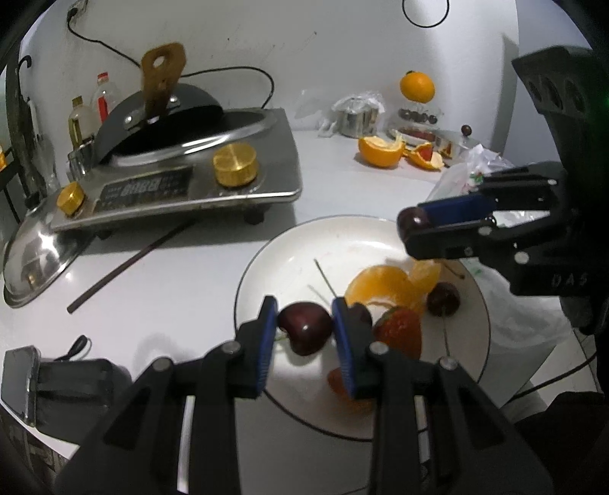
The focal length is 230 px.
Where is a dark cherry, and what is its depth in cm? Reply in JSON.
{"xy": [305, 328], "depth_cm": 10.5}
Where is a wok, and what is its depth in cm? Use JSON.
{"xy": [171, 134], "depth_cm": 27.1}
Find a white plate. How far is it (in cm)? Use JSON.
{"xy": [289, 248], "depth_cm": 19.4}
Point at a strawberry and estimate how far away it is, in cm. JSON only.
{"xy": [400, 331], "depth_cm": 12.4}
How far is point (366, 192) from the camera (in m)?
0.325
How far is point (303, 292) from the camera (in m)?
0.181
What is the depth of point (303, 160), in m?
0.419
